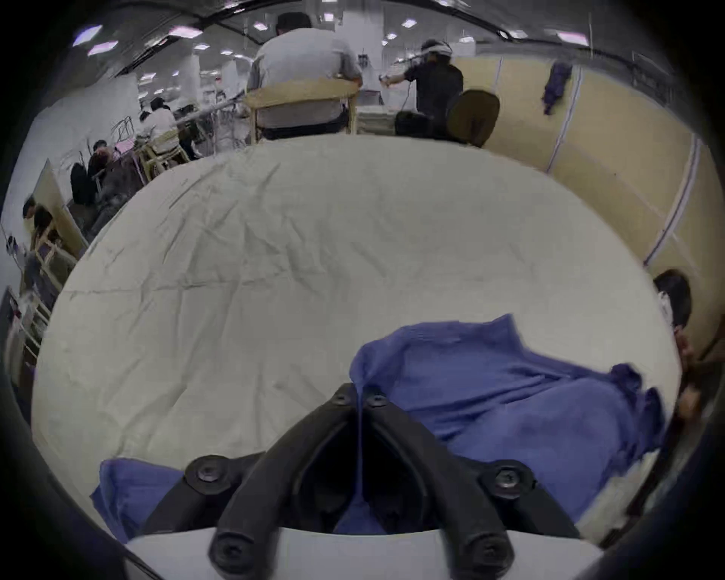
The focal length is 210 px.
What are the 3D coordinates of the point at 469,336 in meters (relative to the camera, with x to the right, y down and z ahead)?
(0.092, 0.039, 0.168)

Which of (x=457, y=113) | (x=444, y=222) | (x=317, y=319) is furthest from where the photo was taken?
(x=457, y=113)

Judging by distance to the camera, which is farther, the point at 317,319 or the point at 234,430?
the point at 317,319

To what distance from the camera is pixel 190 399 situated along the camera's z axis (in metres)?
0.126

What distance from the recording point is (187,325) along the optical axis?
16.8 centimetres

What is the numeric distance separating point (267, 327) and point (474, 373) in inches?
7.01

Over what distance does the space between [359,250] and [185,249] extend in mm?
251

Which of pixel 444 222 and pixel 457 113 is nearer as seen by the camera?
pixel 444 222

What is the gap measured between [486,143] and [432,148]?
1801mm

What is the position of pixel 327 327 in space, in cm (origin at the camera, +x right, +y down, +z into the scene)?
(-3.0, 3.1, 17.9)

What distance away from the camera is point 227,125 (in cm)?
100.6

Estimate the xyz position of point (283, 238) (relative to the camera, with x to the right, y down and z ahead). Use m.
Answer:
(-0.098, -0.065, 0.248)

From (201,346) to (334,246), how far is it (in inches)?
6.89

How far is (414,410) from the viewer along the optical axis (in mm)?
133

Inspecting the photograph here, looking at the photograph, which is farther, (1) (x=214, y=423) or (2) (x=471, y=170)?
(2) (x=471, y=170)

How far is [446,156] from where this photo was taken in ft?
1.761

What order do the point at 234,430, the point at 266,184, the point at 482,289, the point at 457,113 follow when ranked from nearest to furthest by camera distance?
the point at 234,430 < the point at 482,289 < the point at 266,184 < the point at 457,113

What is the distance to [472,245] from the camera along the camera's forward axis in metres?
0.259

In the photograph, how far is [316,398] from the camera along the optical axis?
0.142 m

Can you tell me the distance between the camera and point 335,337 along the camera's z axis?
0.570 feet

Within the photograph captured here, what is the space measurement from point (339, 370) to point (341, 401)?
5.7cm

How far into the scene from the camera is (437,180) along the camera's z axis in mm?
388

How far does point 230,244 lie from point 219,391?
18.6 centimetres
